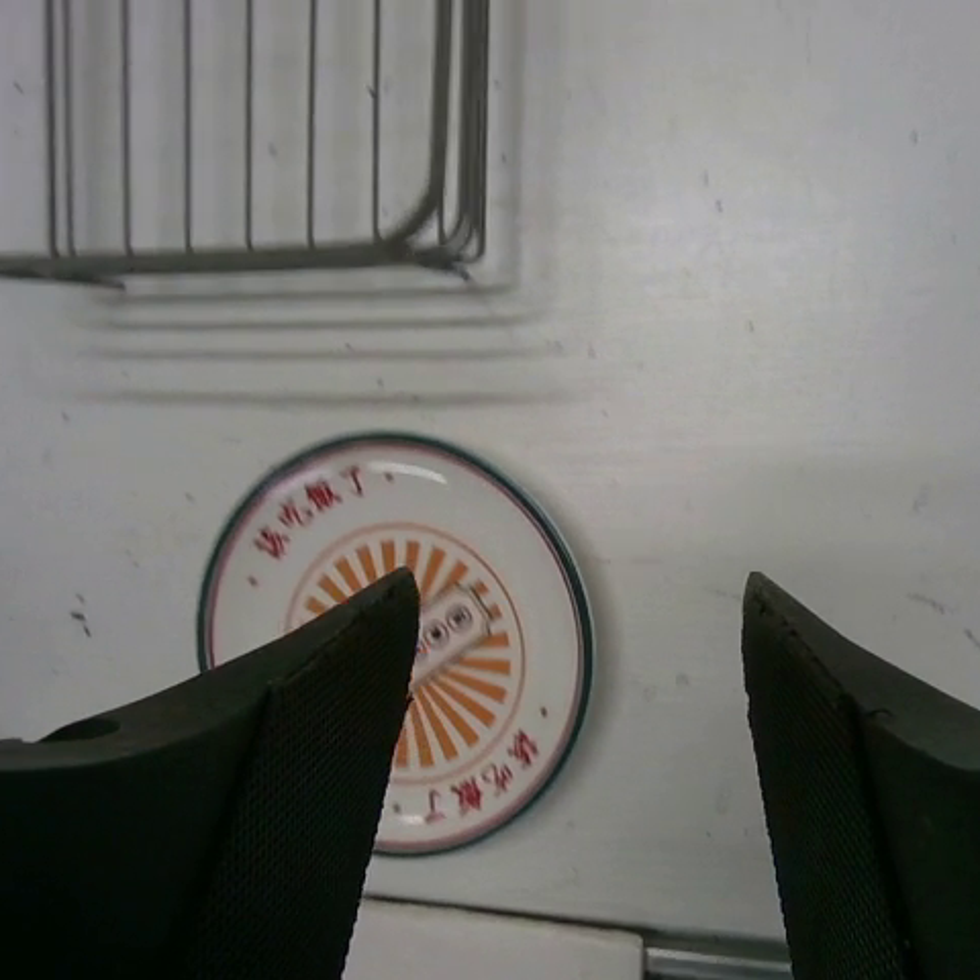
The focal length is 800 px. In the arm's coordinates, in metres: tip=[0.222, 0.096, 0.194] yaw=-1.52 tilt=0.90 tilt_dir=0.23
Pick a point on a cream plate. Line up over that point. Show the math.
Cream plate: at (358, 509)
Where the gripper would land: (690, 541)
Gap right in the image ≈ -0.143 m
Gap up in the image ≈ 0.011 m
Image right, in the arm's axes = (cos(yaw), sin(yaw)) = (cos(-1.52), sin(-1.52)) = (0.051, -0.999)
Image up, in the arm's axes = (-sin(yaw), cos(yaw)) = (0.999, 0.051)
Move = gap right · image right + gap up · image up = -0.143 · (0.051, -0.999) + 0.011 · (0.999, 0.051) = (0.004, 0.143) m
Target = tip + move = (0.222, 0.096) + (0.004, 0.143) = (0.226, 0.239) m
Length of the move = √(0.004² + 0.143²) = 0.143 m
Lined up already (within 0.02 m)? 0.143 ≥ 0.02, so no
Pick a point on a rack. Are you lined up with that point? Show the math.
Rack: at (190, 137)
Where the gripper would land: (690, 541)
Gap right in the image ≈ -0.234 m
Gap up in the image ≈ 0.183 m
Image right, in the arm's axes = (cos(yaw), sin(yaw)) = (cos(-1.52), sin(-1.52)) = (0.051, -0.999)
Image up, in the arm's axes = (-sin(yaw), cos(yaw)) = (0.999, 0.051)
Move = gap right · image right + gap up · image up = -0.234 · (0.051, -0.999) + 0.183 · (0.999, 0.051) = (0.171, 0.243) m
Target = tip + move = (0.222, 0.096) + (0.171, 0.243) = (0.393, 0.339) m
Length of the move = √(0.171² + 0.243²) = 0.297 m
Lined up (within 0.02 m)? 0.297 ≥ 0.02, so no
